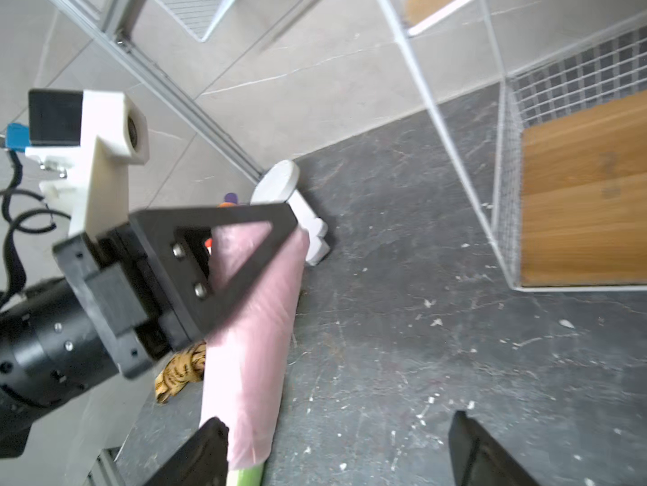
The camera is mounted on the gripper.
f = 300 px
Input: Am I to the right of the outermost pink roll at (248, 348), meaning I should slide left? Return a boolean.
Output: true
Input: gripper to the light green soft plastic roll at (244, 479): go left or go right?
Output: left
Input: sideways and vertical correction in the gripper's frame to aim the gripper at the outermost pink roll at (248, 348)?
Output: left by 2.0 inches; down by 0.9 inches
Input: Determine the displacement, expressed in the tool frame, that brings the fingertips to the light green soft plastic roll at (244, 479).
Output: left by 4.5 inches; down by 10.8 inches; forward by 5.4 inches
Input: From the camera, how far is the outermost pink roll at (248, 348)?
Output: 6.3 inches
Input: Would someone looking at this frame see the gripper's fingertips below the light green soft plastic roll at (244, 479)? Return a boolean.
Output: false
